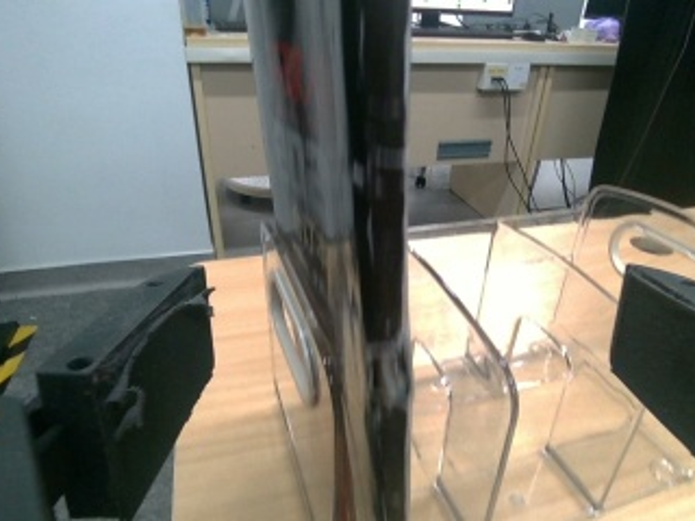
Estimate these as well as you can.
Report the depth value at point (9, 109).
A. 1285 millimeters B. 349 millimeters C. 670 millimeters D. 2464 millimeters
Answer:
A
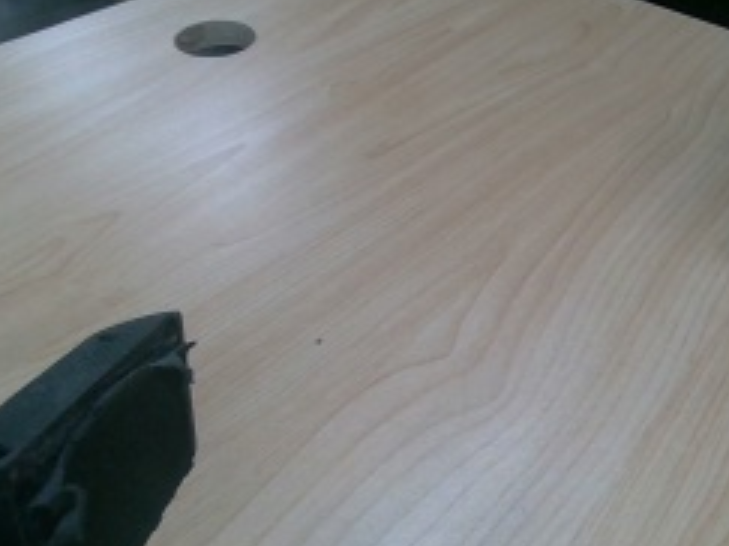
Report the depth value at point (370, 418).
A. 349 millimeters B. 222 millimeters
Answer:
B
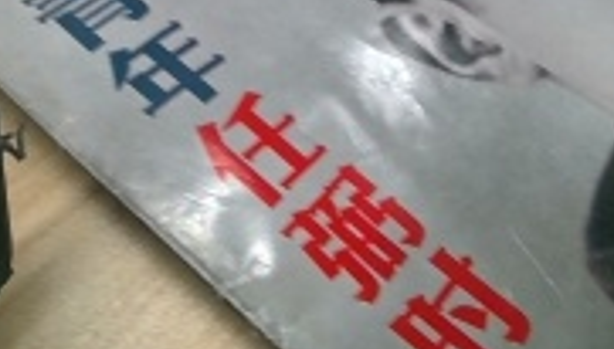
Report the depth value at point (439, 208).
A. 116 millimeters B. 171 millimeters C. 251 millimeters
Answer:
A
